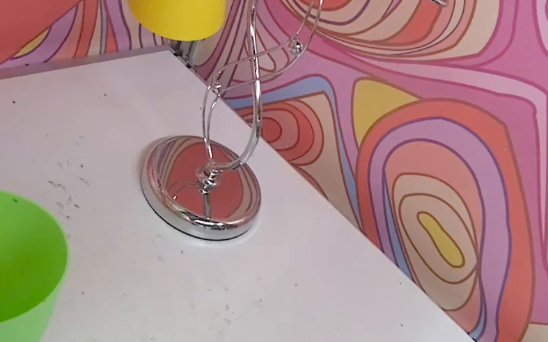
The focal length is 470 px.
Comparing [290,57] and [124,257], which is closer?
[124,257]

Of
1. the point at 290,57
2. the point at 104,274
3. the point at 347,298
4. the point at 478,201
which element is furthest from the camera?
the point at 290,57

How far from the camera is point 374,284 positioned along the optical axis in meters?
0.60

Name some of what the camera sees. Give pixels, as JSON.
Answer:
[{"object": "chrome wine glass rack", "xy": [205, 194]}]

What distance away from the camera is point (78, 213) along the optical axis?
493mm

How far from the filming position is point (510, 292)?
0.63 meters

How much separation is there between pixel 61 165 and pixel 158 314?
0.19m

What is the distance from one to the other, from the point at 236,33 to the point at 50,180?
389mm

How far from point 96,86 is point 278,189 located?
0.27 meters

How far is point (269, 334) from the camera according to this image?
0.48 meters

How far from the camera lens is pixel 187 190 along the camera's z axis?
55.4cm

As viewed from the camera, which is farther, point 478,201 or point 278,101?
point 278,101

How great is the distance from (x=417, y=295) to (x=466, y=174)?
0.555ft

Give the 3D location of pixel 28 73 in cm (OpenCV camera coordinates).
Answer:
(-30.2, -11.2, 61.5)

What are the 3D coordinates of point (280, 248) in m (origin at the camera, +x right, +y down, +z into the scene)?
(0.011, 0.090, 0.577)

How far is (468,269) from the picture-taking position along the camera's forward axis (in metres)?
0.65

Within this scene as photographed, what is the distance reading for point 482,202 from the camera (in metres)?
0.61

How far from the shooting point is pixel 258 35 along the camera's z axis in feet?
2.48
